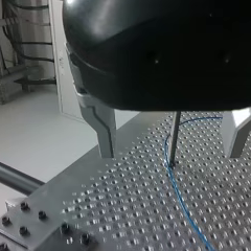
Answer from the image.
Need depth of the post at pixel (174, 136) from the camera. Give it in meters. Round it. About 0.48 m from the camera.
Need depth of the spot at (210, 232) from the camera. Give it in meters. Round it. About 0.39 m from the camera.
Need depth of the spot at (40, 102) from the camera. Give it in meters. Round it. About 2.16 m from the camera.
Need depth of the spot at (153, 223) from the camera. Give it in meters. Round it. About 0.40 m from the camera.
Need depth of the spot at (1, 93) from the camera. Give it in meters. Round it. About 2.10 m from the camera.
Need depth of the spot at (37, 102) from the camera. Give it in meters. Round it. About 2.16 m from the camera.
